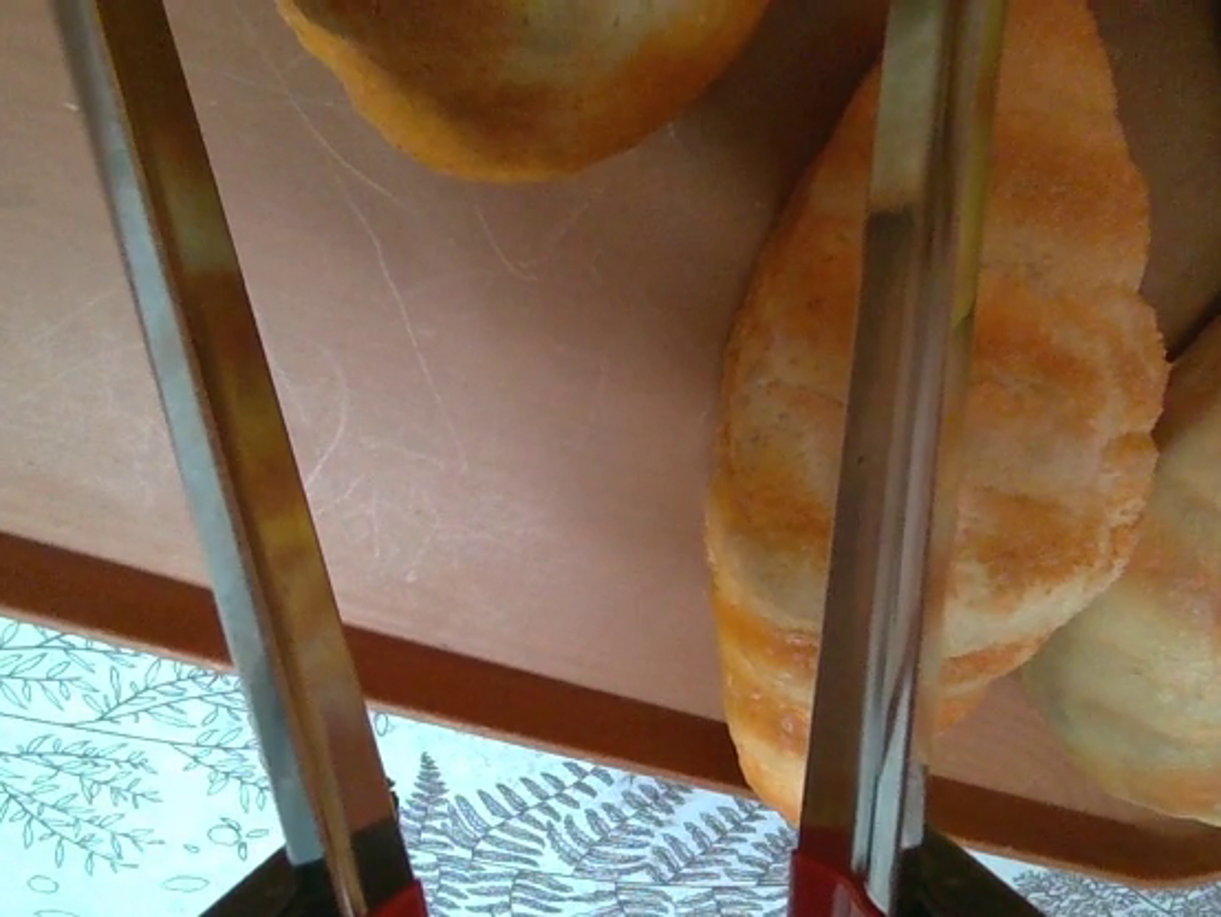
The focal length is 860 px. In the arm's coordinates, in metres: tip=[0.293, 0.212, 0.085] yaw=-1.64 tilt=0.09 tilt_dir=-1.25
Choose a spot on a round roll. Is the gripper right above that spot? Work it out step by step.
Round roll: at (525, 69)
Where the gripper would land: (572, 545)
Gap right in the image ~ -0.005 m
Gap up in the image ~ 0.077 m
Image right, in the arm's axes = (cos(yaw), sin(yaw)) = (cos(-1.64), sin(-1.64)) = (-0.069, -0.998)
Image up, in the arm's axes = (-sin(yaw), cos(yaw)) = (0.998, -0.069)
Move = gap right * image right + gap up * image up = -0.005 * (-0.069, -0.998) + 0.077 * (0.998, -0.069) = (0.077, 0.000) m
Target = tip + move = (0.293, 0.212) + (0.077, 0.000) = (0.370, 0.212) m
Length of the move = sqrt(0.077**2 + 0.000**2) = 0.077 m
Lined up (within 0.02 m)? 0.077 >= 0.02, so no
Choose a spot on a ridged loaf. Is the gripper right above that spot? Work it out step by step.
Ridged loaf: at (1054, 417)
Where the gripper would land: (572, 545)
Gap right in the image ~ 0.061 m
Gap up in the image ~ 0.035 m
Image right, in the arm's axes = (cos(yaw), sin(yaw)) = (cos(-1.64), sin(-1.64)) = (-0.069, -0.998)
Image up, in the arm's axes = (-sin(yaw), cos(yaw)) = (0.998, -0.069)
Move = gap right * image right + gap up * image up = 0.061 * (-0.069, -0.998) + 0.035 * (0.998, -0.069) = (0.031, -0.063) m
Target = tip + move = (0.293, 0.212) + (0.031, -0.063) = (0.324, 0.149) m
Length of the move = sqrt(0.031**2 + (-0.063)**2) = 0.070 m
Lined up (within 0.02 m)? 0.070 >= 0.02, so no
